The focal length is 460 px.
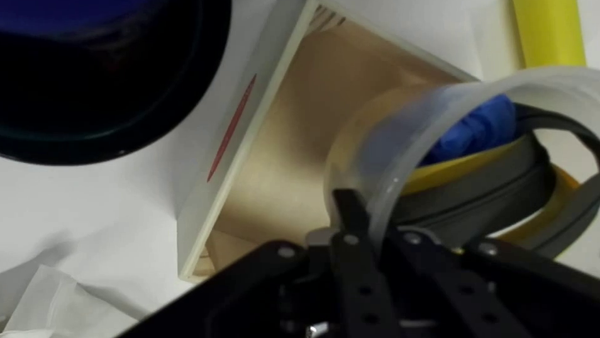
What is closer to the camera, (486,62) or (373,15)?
(373,15)

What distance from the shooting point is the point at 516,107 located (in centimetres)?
16.8

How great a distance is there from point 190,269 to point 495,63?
0.687ft

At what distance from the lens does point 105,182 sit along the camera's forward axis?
0.240 metres

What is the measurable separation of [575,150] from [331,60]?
0.123 metres

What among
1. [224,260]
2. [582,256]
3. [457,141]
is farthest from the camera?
[224,260]

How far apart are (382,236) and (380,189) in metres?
0.014

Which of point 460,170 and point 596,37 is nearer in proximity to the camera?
point 460,170

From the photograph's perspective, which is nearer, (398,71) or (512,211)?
(512,211)

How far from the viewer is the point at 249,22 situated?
0.233 m

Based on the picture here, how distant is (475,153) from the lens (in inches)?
6.07

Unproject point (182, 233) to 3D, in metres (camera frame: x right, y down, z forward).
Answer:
(-0.060, 0.033, 0.233)

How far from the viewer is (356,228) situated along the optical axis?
136 mm

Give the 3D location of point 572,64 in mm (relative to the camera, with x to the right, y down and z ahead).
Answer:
(149, -58, 262)

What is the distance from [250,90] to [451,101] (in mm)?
102

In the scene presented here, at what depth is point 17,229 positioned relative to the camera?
0.234 metres

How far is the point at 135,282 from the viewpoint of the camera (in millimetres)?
261

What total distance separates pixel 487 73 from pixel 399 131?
15.4 centimetres

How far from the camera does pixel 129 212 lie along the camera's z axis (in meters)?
0.248

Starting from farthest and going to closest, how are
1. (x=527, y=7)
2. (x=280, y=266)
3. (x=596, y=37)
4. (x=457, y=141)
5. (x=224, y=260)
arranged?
(x=596, y=37) → (x=527, y=7) → (x=224, y=260) → (x=457, y=141) → (x=280, y=266)

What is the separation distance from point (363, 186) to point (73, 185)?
160mm

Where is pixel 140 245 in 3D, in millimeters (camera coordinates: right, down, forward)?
(-90, 43, 255)

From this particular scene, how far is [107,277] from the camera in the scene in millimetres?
256
